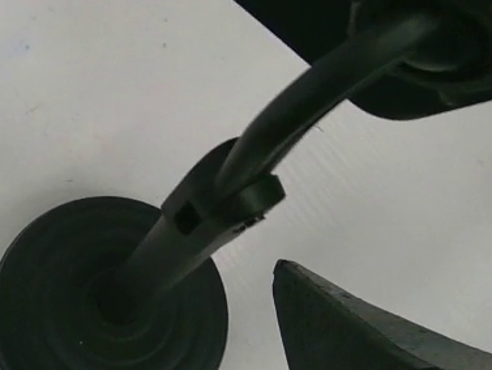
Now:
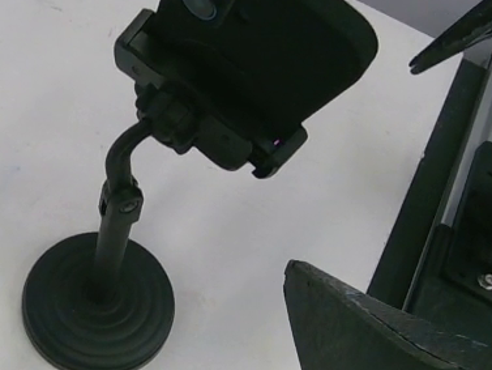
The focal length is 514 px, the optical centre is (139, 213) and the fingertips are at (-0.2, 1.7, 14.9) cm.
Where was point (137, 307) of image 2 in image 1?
[169, 343]
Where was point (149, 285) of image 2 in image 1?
[195, 315]
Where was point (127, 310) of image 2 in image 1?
[152, 343]
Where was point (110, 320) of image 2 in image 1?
[122, 354]
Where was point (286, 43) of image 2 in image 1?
out of view
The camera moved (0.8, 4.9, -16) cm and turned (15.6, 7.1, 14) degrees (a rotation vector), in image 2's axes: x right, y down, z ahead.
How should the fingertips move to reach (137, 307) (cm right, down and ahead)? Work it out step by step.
Same point in image 1: (169, 343)
Lens distortion: small
Without the rotation = (169, 343) rotated by (-15.6, -7.1, -14) degrees = (158, 500)
Disparity in y = 500 - 307 = 193 px
Pixels from centre = 500 - 213 = 287 px
Depth = (focal length * move down - pixels from centre * move ahead) / disparity = (514 * 4.9 - 287 * (-16)) / 193 = (2518.6 - (-4592)) / 193 = 7110.6 / 193 = 36.8 cm
Right of the camera = (x - centre x) * depth / focal length = (137 - 139) * 36.8 / 514 = -0.1 cm
Down from the camera = (y - centre y) * depth / focal length = (307 - 213) * 36.8 / 514 = 6.7 cm
Offset = (right, down, depth) - fingertips = (-0.1, 6.7, 36.8) - (-0.2, 1.7, 14.9) = (0.1, 5.0, 21.9) cm
Would the fingertips close on that exact spot? no
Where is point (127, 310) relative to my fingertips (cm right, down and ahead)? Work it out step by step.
Same point in image 1: (152, 343)
Lens distortion: small
Without the rotation = (152, 343) rotated by (-15.6, -7.1, -14) degrees = (139, 506)
Disparity in y = 506 - 310 = 196 px
Pixels from centre = 506 - 213 = 293 px
Depth = (focal length * move down - pixels from centre * move ahead) / disparity = (514 * 4.9 - 293 * (-16)) / 196 = (2518.6 - (-4688)) / 196 = 7206.6 / 196 = 36.8 cm
Right of the camera = (x - centre x) * depth / focal length = (127 - 139) * 36.8 / 514 = -0.9 cm
Down from the camera = (y - centre y) * depth / focal length = (310 - 213) * 36.8 / 514 = 6.9 cm
Offset = (right, down, depth) - fingertips = (-0.9, 6.9, 36.8) - (-0.2, 1.7, 14.9) = (-0.7, 5.2, 21.9) cm
Would the fingertips close on that exact spot? no
